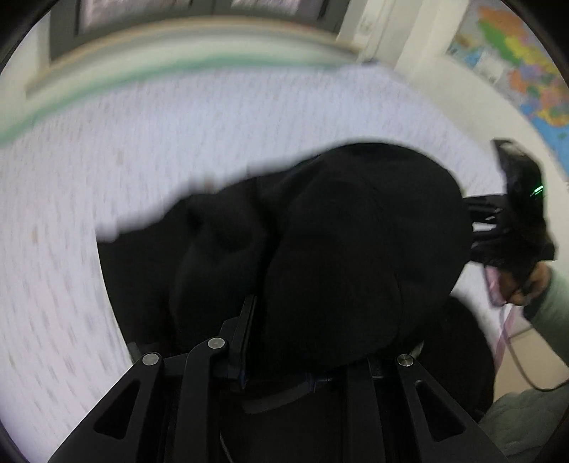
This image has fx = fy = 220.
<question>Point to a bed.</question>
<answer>(178, 142)</answer>
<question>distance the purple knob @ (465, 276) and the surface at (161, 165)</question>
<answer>No purple knob in view, so I can't say.</answer>
